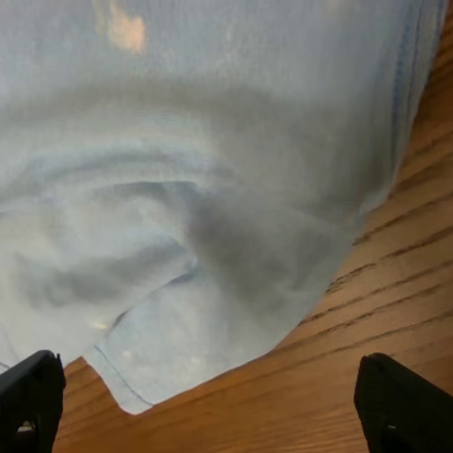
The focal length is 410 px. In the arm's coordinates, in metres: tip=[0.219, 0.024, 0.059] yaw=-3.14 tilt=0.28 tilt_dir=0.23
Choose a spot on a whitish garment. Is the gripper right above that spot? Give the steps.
Whitish garment: pixel (113, 162)
Spot straight below the gripper: (258, 237)
Error right in the picture ≈ -0.058 m
Error up in the picture ≈ 0.023 m
Picture right, in the arm's axes = (cos(yaw), sin(yaw)) = (cos(-3.14), sin(-3.14)) = (-1.000, -0.002)
Picture up, in the arm's axes = (-sin(yaw), cos(yaw)) = (0.002, -1.000)
Move = error right × picture right + error up × picture up = -0.058 × (-1.000, -0.002) + 0.023 × (0.002, -1.000) = (0.058, -0.023) m
New position = tip + move = (0.219, 0.024) + (0.058, -0.023) = (0.277, 0.001) m
Distance to move = √(0.058² + (-0.023)²) = 0.062 m
Lined up (within 0.02 m)? 0.062 ≥ 0.02, so no
